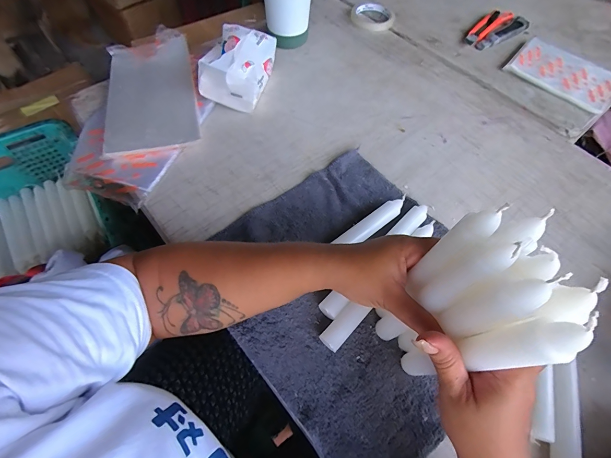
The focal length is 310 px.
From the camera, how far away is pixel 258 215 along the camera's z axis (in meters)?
0.395

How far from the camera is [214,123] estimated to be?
484mm

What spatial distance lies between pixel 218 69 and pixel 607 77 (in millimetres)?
704

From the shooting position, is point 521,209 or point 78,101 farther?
point 78,101

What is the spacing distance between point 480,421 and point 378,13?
2.488 feet

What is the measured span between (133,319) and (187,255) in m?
0.072

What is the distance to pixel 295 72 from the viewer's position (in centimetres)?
56.1

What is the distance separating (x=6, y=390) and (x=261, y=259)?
0.185m

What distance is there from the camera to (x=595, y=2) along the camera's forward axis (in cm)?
72.3

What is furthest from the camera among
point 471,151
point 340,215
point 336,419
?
point 471,151

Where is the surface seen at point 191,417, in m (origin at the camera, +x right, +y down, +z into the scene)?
(-0.099, 0.163, 0.268)

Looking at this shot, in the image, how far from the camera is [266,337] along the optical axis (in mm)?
329

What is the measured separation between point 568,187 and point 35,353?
0.628 m

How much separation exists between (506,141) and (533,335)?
1.469ft

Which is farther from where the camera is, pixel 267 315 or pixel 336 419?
pixel 267 315

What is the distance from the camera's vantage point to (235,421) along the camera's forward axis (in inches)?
17.59

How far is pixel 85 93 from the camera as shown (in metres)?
0.504

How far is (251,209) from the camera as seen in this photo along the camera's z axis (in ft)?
1.328

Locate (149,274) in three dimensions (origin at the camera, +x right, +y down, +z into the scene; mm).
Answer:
(-151, 44, 299)

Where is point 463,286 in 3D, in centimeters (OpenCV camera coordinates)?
(10.6, 3.9, 20.6)

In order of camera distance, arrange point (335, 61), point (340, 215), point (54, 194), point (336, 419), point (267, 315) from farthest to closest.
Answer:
1. point (54, 194)
2. point (335, 61)
3. point (340, 215)
4. point (267, 315)
5. point (336, 419)

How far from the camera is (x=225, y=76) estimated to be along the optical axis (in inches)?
17.67

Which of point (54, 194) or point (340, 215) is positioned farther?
point (54, 194)
